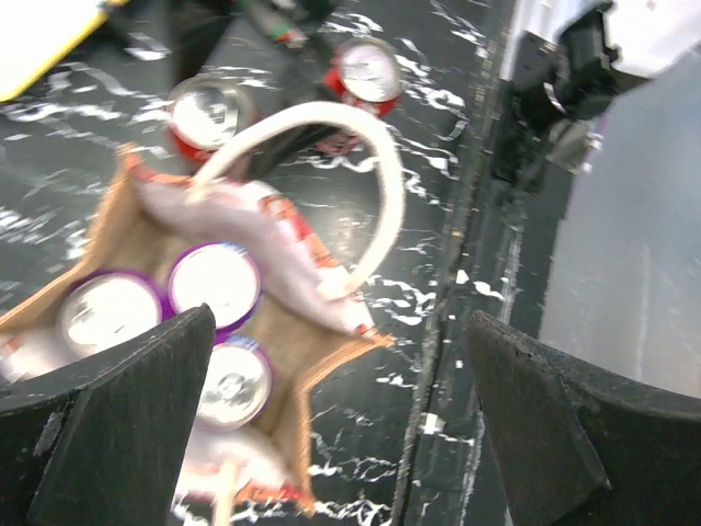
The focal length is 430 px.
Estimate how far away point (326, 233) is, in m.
0.432
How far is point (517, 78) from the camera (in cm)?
52.0
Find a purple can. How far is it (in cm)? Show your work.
Location: (217, 274)
Opposite edges: (176, 260), (254, 309)
Size in the image = sqrt((254 - 176)^2 + (309 - 260)^2) = 92 px
Physical size: about 6.0 cm
Distance = focal length * physical size / size in the image = 430 * 6.0 / 92 = 28.0 cm
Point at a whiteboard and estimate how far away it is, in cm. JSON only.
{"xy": [39, 30], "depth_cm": 33.8}
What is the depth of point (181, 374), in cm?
12.3
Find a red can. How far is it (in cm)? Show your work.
Location: (210, 109)
Opposite edges: (172, 139), (238, 85)
Size in the image = sqrt((238 - 172)^2 + (139 - 85)^2) = 85 px
Physical size: about 5.9 cm
Distance = focal length * physical size / size in the image = 430 * 5.9 / 85 = 29.8 cm
